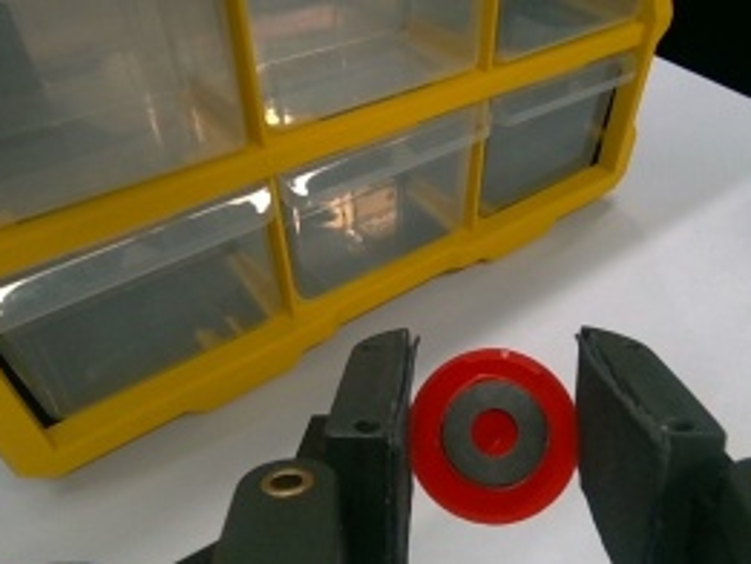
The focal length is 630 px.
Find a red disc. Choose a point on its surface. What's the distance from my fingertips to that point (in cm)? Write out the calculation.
Where the fingertips would meet: pixel (482, 387), depth ≈ 11.4 cm
Red disc: pixel (490, 505), depth ≈ 9.0 cm
Forward = object depth − fingertip depth = 9.0 − 11.4 = -2.4 cm
Right of the fingertips ≈ -0.1 cm
Down from the fingertips ≈ 1.6 cm
Straight-line distance = √(forward² + right² + down²) = √((-2.4)² + (-0.1)² + 1.6²) = 2.9 cm
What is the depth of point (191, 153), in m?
0.234
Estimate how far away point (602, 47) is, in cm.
34.4
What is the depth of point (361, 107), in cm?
27.1
